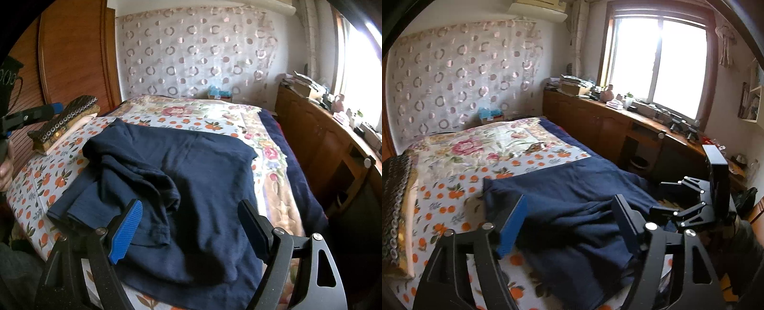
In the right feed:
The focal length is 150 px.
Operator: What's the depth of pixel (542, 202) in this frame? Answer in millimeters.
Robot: 262 millimeters
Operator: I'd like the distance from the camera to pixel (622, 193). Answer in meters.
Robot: 0.337 meters
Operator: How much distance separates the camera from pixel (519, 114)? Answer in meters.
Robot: 2.032 meters
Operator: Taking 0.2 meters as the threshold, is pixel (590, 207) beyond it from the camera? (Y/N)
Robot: Y
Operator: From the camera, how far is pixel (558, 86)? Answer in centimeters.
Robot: 189.7 centimeters
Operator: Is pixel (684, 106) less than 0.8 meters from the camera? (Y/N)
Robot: N
